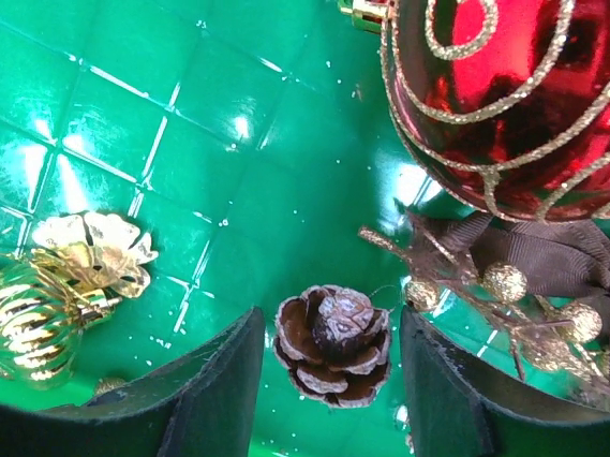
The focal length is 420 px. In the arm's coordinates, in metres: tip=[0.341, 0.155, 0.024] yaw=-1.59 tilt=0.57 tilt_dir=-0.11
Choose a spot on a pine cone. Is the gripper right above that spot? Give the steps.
Pine cone: pixel (332, 342)
Spot straight below the gripper: (332, 318)
Error right in the image: about -0.001 m
Error up in the image: about 0.005 m, after correcting for the viewing angle (in raw pixels, the point is below the landing spot)
Image right, in the arm's axes = (cos(yaw), sin(yaw)) = (cos(-1.59), sin(-1.59)) = (-0.019, -1.000)
Image up, in the arm's axes = (-sin(yaw), cos(yaw)) = (1.000, -0.019)
Move = error right * image right + error up * image up = -0.001 * (-0.019, -1.000) + 0.005 * (1.000, -0.019) = (0.005, 0.001) m
New position = tip + move = (0.341, 0.155) + (0.005, 0.001) = (0.346, 0.156) m
Length of the move = sqrt(0.005^2 + 0.001^2) = 0.005 m
Lined up (within 0.02 m)? 0.005 < 0.02, so yes
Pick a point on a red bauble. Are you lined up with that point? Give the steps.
Red bauble: pixel (541, 107)
Spot straight below the gripper: (332, 318)
Error right in the image: about 0.030 m
Error up in the image: about 0.068 m
Image right, in the arm's axes = (cos(yaw), sin(yaw)) = (cos(-1.59), sin(-1.59)) = (-0.019, -1.000)
Image up, in the arm's axes = (-sin(yaw), cos(yaw)) = (1.000, -0.019)
Move = error right * image right + error up * image up = 0.030 * (-0.019, -1.000) + 0.068 * (1.000, -0.019) = (0.067, -0.031) m
New position = tip + move = (0.341, 0.155) + (0.067, -0.031) = (0.408, 0.124) m
Length of the move = sqrt(0.067^2 + (-0.031)^2) = 0.074 m
Lined up (within 0.02 m)? 0.074 >= 0.02, so no
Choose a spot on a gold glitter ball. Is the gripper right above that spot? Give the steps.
Gold glitter ball: pixel (504, 281)
Spot straight below the gripper: (332, 318)
Error right in the image: about 0.051 m
Error up in the image: about 0.020 m
Image right, in the arm's axes = (cos(yaw), sin(yaw)) = (cos(-1.59), sin(-1.59)) = (-0.019, -1.000)
Image up, in the arm's axes = (-sin(yaw), cos(yaw)) = (1.000, -0.019)
Move = error right * image right + error up * image up = 0.051 * (-0.019, -1.000) + 0.020 * (1.000, -0.019) = (0.019, -0.051) m
New position = tip + move = (0.341, 0.155) + (0.019, -0.051) = (0.360, 0.104) m
Length of the move = sqrt(0.019^2 + (-0.051)^2) = 0.054 m
Lined up (within 0.02 m)? 0.054 >= 0.02, so no
